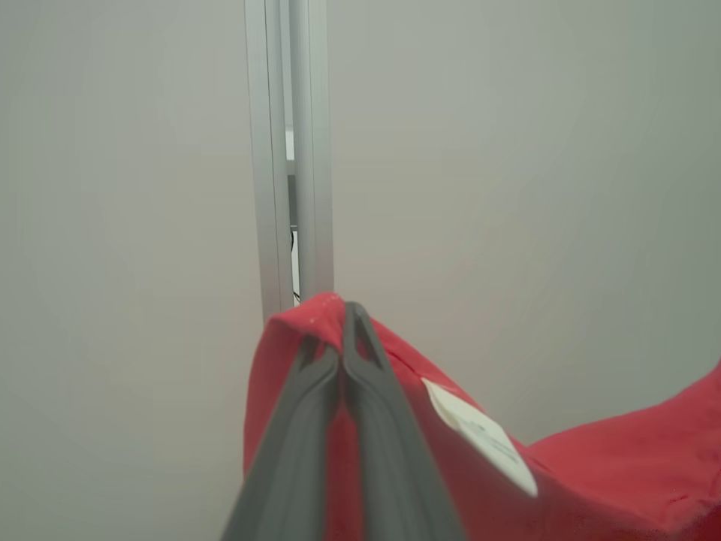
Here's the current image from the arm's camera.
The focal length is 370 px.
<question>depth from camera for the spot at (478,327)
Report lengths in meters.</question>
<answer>0.444 m or so.</answer>
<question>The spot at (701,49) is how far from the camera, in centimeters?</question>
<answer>Looks like 48.9 cm.</answer>
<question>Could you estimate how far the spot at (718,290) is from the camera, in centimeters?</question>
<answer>It's about 59.1 cm away.</answer>
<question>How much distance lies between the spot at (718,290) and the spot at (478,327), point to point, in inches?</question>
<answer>Straight line: 18.3 in.</answer>
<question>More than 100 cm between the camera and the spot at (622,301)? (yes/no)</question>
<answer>no</answer>
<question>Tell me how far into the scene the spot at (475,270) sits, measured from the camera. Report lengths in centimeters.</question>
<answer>43.5 cm.</answer>
